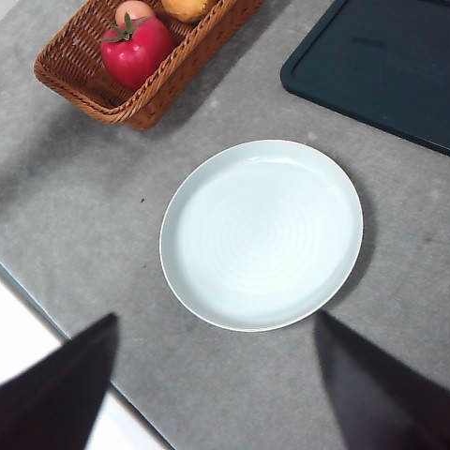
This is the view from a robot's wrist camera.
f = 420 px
[INFO] planar TCP move to the tomato at pixel (133, 51): left by 0.088 meters, up by 0.080 meters
[INFO] the plate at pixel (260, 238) left-right offset relative to the gripper: right by 0.042 meters
[INFO] distance from camera to the tomato at pixel (133, 51): 0.462 meters
[INFO] the plate distance from lens: 0.388 meters
